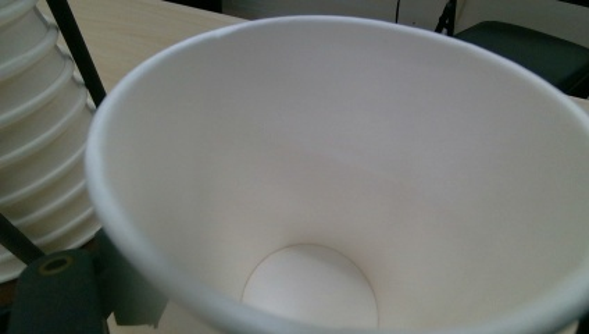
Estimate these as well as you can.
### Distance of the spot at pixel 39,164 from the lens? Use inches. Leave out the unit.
4.3

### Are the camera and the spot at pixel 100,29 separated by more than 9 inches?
yes

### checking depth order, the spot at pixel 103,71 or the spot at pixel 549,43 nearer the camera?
spot at pixel 103,71

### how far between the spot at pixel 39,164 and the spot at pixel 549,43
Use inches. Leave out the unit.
51.8

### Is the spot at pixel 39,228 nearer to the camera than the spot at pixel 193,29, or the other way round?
spot at pixel 39,228

